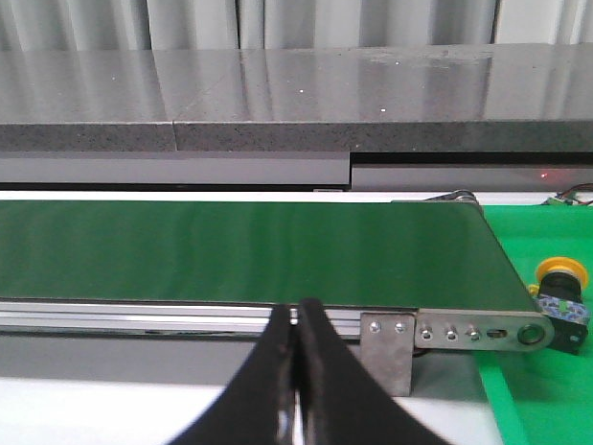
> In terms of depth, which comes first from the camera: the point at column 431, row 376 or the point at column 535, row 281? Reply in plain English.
The point at column 431, row 376, it seems.
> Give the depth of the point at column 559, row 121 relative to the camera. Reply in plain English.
53.3cm or so.
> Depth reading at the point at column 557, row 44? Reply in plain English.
The camera is 100.3cm from the point at column 557, row 44.
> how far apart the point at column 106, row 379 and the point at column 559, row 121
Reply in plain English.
I'd say 52.8cm.
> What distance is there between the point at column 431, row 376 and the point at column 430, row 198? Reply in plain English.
The distance is about 27.3cm.
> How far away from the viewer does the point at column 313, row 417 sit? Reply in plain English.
Somewhere near 7.7cm.
